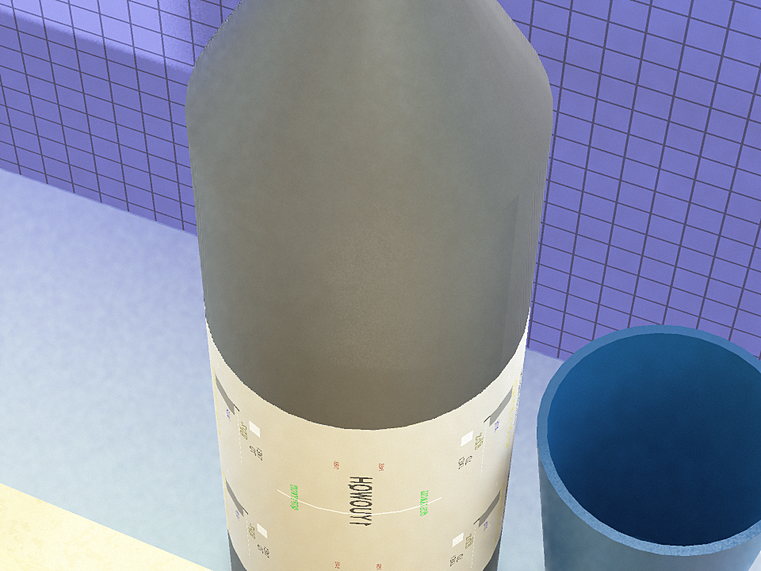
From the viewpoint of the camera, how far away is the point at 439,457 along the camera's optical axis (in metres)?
0.550

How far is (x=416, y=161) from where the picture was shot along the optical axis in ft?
1.501

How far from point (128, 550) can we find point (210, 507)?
260mm

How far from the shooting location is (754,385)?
0.605 m

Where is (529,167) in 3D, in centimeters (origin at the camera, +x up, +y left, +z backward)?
(2.7, -3.5, -47.8)

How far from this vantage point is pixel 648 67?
0.793 metres

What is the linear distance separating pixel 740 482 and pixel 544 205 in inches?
10.80

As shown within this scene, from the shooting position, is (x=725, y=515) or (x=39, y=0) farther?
(x=39, y=0)

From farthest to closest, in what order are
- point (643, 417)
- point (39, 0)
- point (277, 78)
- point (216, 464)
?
point (39, 0) → point (216, 464) → point (643, 417) → point (277, 78)

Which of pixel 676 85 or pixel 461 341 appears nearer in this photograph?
pixel 461 341

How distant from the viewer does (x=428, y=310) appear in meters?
0.489

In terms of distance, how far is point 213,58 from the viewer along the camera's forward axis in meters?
0.480

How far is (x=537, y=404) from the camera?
720 millimetres

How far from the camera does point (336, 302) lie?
48.3 cm

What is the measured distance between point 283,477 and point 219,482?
0.143m

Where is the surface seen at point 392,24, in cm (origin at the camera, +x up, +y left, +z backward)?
(5.6, -0.3, -44.2)

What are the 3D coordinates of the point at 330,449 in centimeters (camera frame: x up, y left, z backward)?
(-4.3, 1.3, -53.9)

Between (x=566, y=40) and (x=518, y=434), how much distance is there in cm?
17.2

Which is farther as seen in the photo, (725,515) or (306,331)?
(725,515)

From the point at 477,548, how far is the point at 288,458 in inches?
3.52

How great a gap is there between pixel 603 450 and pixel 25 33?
0.406 meters

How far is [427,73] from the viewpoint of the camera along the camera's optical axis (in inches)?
17.70

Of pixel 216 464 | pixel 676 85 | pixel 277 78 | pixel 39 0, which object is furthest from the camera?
pixel 39 0
